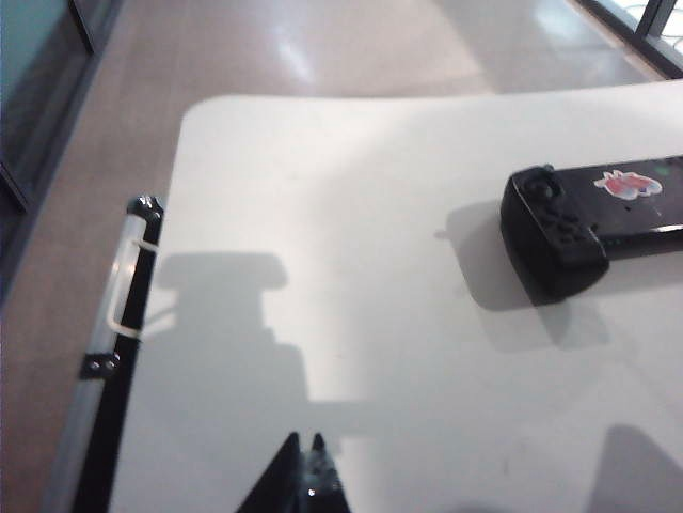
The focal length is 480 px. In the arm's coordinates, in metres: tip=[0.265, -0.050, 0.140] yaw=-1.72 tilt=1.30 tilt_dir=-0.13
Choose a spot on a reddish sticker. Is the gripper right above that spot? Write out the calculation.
Reddish sticker: pixel (626, 186)
Spot straight below the gripper: below the image
Gap right in the image ≈ 0.219 m
Gap up in the image ≈ 0.279 m
Image right, in the arm's axes = (cos(yaw), sin(yaw)) = (cos(-1.72), sin(-1.72)) = (-0.149, -0.989)
Image up, in the arm's axes = (-sin(yaw), cos(yaw)) = (0.989, -0.149)
Move = gap right × image right + gap up × image up = 0.219 × (-0.149, -0.989) + 0.279 × (0.989, -0.149) = (0.243, -0.258) m
New position = tip + move = (0.265, -0.050) + (0.243, -0.258) = (0.508, -0.308) m
Length of the move = √(0.243² + (-0.258)²) = 0.354 m
Lined up (within 0.02 m)? 0.354 ≥ 0.02, so no
